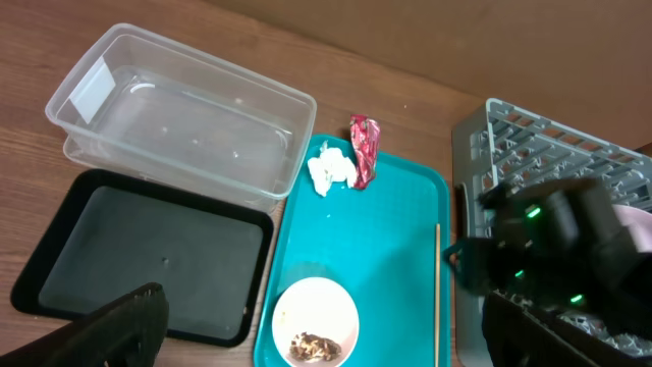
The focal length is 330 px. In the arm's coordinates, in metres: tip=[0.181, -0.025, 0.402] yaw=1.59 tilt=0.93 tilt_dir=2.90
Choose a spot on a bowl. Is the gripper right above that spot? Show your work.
Bowl: pixel (316, 310)
Going straight down, the gripper lands at: (226, 327)
Gap right in the picture ≈ 0.122 m
Gap up in the picture ≈ 0.025 m
Picture right, in the arm's axes = (cos(yaw), sin(yaw)) = (cos(1.59), sin(1.59)) = (-0.019, 1.000)
Picture up, in the arm's axes = (-sin(yaw), cos(yaw)) = (-1.000, -0.019)
Move = gap right × picture right + gap up × picture up = 0.122 × (-0.019, 1.000) + 0.025 × (-1.000, -0.019) = (-0.027, 0.122) m
Target = tip + move = (0.181, -0.025) + (-0.027, 0.122) = (0.154, 0.097) m
Distance to move = √((-0.027)² + 0.122²) = 0.125 m
Lined up (within 0.02 m)? 0.125 ≥ 0.02, so no
